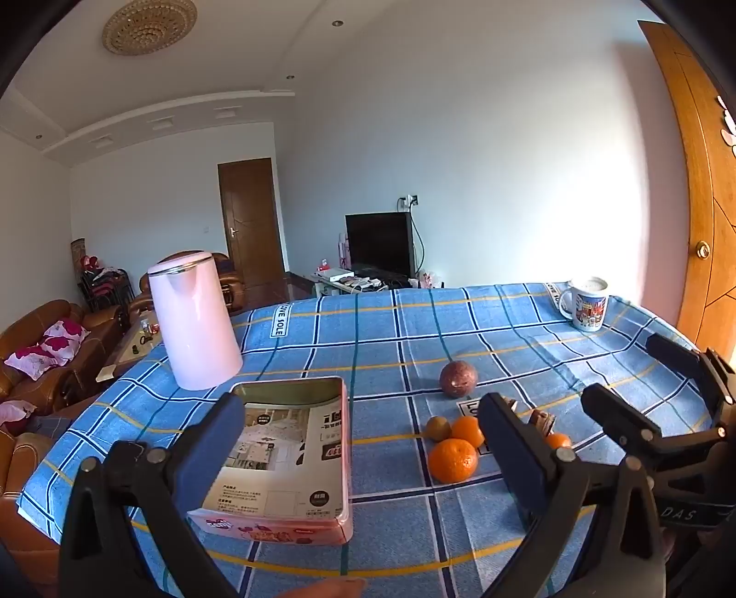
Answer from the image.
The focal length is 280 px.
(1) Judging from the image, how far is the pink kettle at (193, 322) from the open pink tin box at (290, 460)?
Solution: 0.261 meters
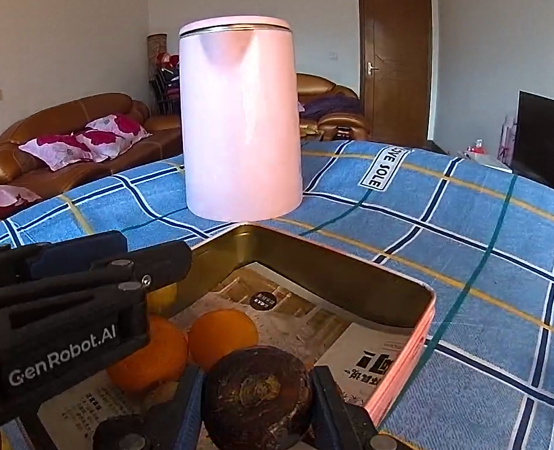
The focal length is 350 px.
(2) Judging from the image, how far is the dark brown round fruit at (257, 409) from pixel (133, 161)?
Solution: 2.444 meters
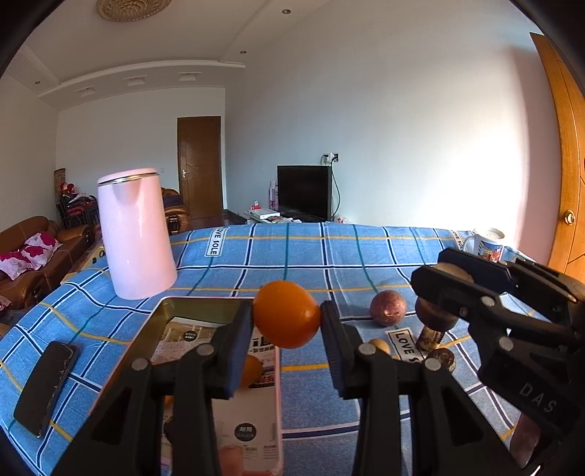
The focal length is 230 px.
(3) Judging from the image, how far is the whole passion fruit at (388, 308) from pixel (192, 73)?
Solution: 4.283 meters
